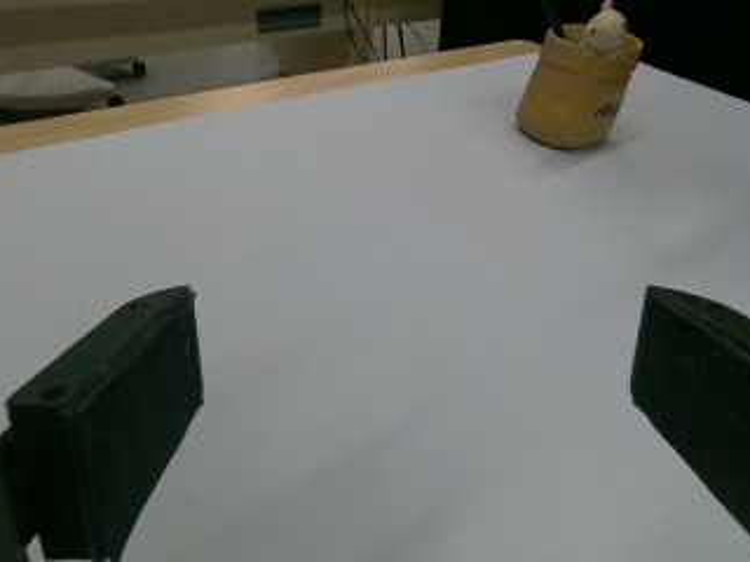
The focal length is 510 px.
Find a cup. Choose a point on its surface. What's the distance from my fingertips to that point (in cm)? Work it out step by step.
Where the fingertips would meet: pixel (410, 309), depth ≈ 11.2 cm
Cup: pixel (575, 99), depth ≈ 38.3 cm
Forward = object depth - fingertip depth = 38.3 - 11.2 = 27.1 cm
Right of the fingertips ≈ 15.2 cm
Down from the fingertips ≈ -14.3 cm
Distance = √(forward² + right² + down²) = √(27.1² + 15.2² + (-14.3)²) = 34.2 cm
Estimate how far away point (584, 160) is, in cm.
40.0
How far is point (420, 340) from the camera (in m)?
0.242
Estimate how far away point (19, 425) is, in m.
0.061
